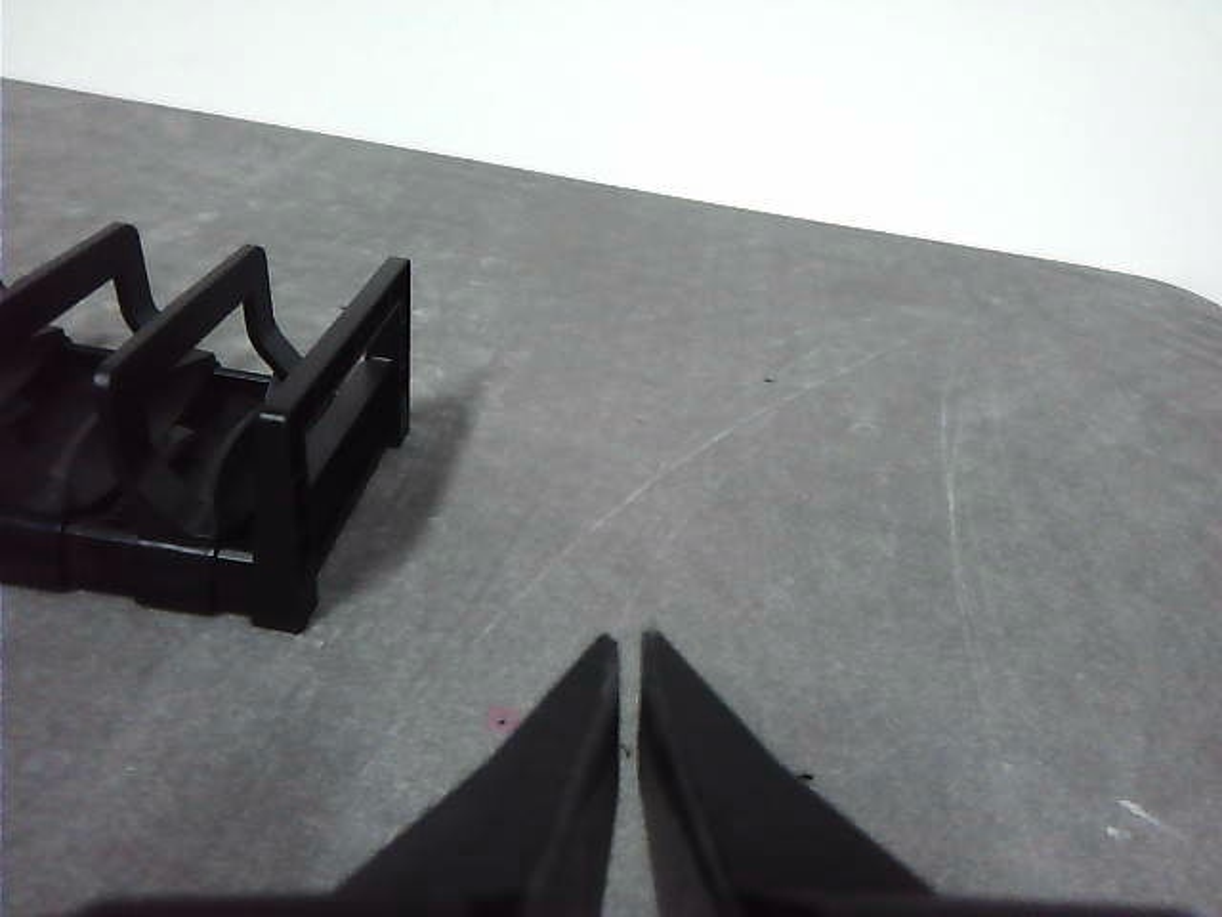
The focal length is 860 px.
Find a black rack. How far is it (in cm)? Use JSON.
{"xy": [172, 478], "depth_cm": 26.0}
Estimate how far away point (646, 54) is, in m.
0.643
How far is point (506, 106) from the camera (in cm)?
67.2
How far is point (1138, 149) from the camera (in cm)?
64.4
